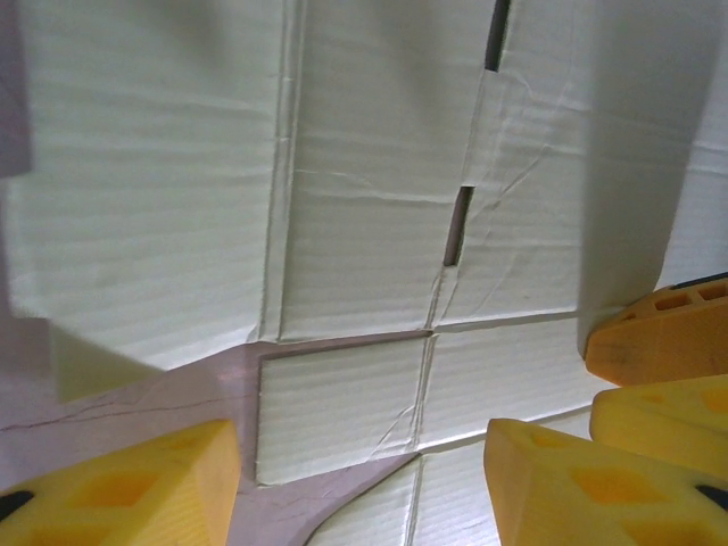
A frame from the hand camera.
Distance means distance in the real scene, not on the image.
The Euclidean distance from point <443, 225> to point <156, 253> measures 6 centimeters.
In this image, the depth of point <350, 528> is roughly 13 centimeters.
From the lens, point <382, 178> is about 10 centimeters away.
